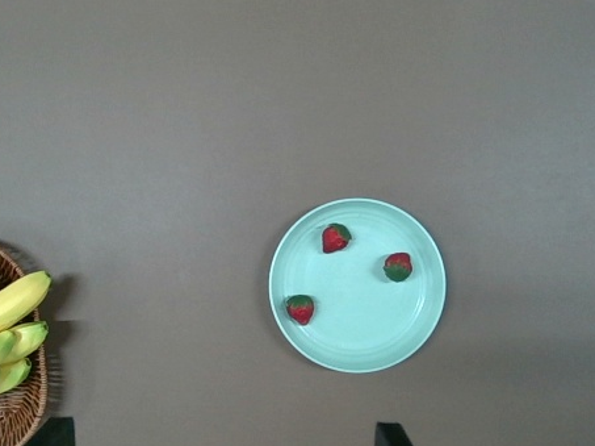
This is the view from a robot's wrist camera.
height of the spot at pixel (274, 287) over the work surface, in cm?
1.9

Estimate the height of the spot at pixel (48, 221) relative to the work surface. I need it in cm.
0.0

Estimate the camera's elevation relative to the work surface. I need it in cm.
60.9

